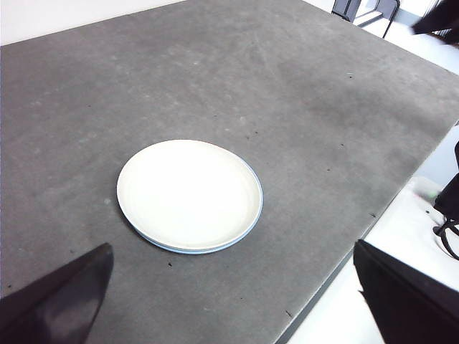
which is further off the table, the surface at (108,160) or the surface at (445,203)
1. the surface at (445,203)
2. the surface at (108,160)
1
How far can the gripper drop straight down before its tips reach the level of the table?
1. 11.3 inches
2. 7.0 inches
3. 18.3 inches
1
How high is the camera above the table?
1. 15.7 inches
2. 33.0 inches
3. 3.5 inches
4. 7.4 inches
1
